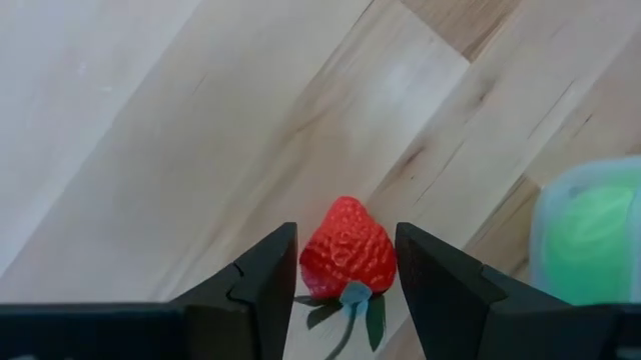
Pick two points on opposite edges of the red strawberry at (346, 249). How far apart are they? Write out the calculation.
Actual size ≈ 3.1 cm
Endpoints: (340, 198), (350, 281)
Size in the image = sqrt((350 - 340)^2 + (281 - 198)^2) = 84 px
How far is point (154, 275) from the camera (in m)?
0.124
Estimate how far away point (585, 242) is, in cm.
9.7
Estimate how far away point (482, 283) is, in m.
0.066
